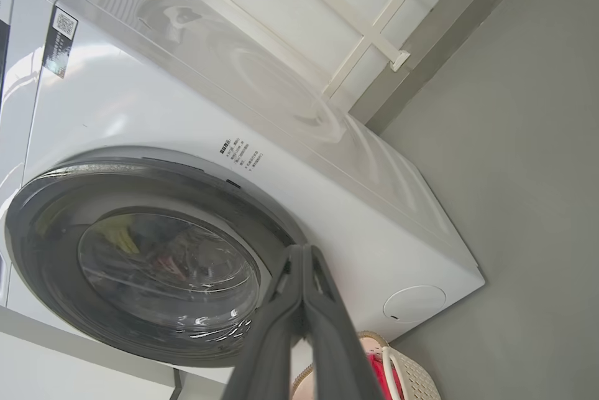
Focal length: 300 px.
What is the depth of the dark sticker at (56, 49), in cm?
30.0
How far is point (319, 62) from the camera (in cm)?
99.4
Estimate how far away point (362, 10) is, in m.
0.921
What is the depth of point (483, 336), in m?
0.457
